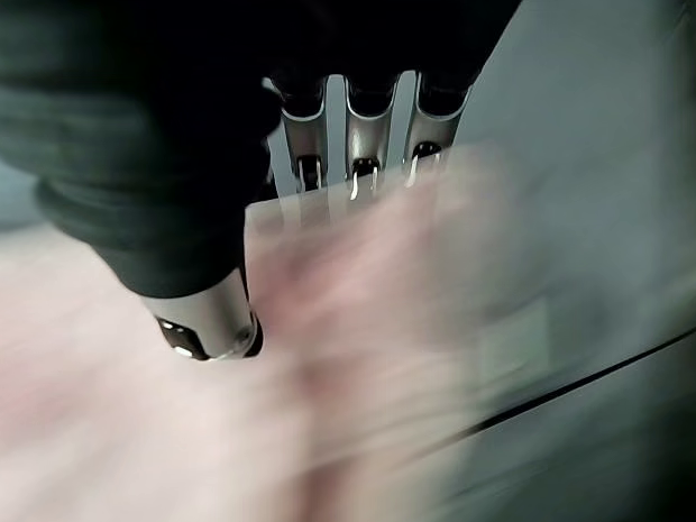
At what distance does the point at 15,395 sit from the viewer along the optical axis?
0.589 ft

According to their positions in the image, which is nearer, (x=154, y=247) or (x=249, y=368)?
(x=154, y=247)

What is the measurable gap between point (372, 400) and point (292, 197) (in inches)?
5.16

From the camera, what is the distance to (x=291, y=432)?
20.1cm

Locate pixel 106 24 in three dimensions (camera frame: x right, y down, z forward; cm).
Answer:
(-2.7, -2.7, 4.0)

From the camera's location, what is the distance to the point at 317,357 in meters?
0.20

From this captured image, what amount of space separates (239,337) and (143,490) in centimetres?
15.0

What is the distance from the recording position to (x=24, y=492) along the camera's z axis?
0.19m

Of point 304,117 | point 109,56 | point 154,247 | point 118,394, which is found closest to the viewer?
point 109,56

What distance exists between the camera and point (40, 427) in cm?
18.5

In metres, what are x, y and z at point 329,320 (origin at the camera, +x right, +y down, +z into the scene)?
(-0.011, 0.035, 0.207)

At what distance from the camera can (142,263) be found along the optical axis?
6.5cm

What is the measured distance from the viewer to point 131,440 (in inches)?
7.01

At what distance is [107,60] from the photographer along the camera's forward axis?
4.1 cm

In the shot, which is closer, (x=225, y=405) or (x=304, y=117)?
(x=304, y=117)

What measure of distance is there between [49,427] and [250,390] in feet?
0.38

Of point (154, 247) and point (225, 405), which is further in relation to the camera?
point (225, 405)

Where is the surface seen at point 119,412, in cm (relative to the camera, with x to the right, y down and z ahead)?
(-11.9, 7.9, 17.7)

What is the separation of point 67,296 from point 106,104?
0.609 feet

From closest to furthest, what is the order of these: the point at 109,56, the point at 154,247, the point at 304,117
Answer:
the point at 109,56
the point at 154,247
the point at 304,117

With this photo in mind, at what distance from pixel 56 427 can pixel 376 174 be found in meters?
0.22

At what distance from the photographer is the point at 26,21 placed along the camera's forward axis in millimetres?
39
